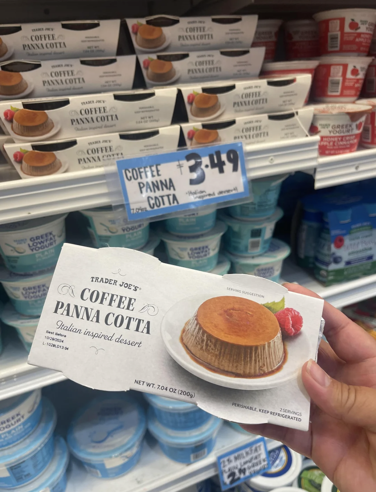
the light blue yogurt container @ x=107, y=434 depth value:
56 centimeters
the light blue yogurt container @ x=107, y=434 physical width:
11 centimeters
